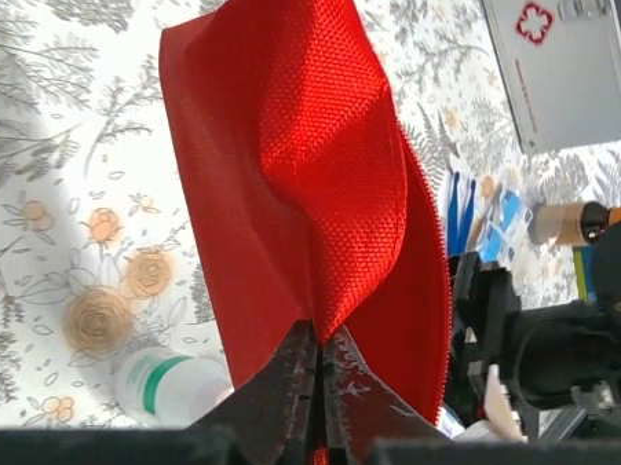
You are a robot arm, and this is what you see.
the camera and the spot at pixel [32, 413] less than 20 inches apart?
=> Yes
i need the depth for the spot at pixel [81, 417]
Use inches. Leave out the unit.
=> 13.2
How far away from the viewer does the spot at pixel [208, 189] sit? Use inches. Leave out the unit.
=> 6.2
From the camera, how far is the spot at pixel [106, 141]? Use inches. Leave out the unit.
=> 13.8
What's the depth of the spot at pixel [266, 445] in this frame? Use inches. Leave out the unit.
=> 2.8
Does the camera see the spot at pixel [33, 142] from a shorter distance than the spot at pixel [587, 174]?
=> Yes
